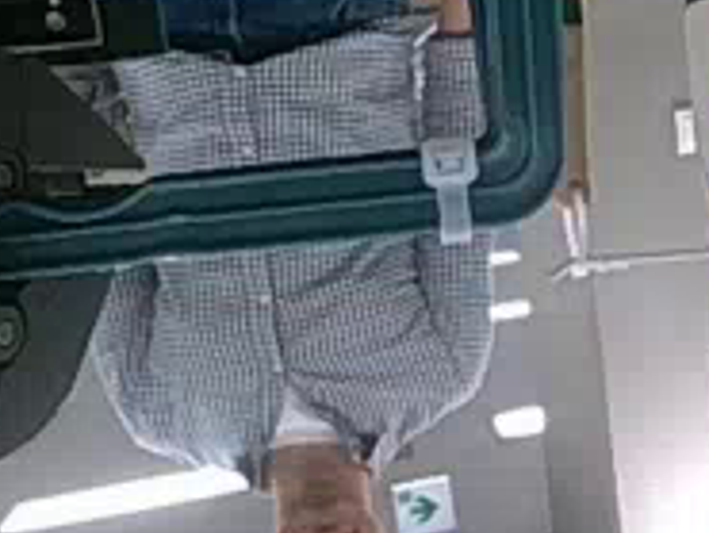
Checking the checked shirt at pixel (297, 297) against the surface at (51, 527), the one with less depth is the checked shirt at pixel (297, 297).
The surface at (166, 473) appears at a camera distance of 409 cm.
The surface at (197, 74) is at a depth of 92 cm.
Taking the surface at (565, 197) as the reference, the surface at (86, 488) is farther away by 366 cm.
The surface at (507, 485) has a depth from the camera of 343 cm.
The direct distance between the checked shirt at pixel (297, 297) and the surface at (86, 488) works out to 345 cm.
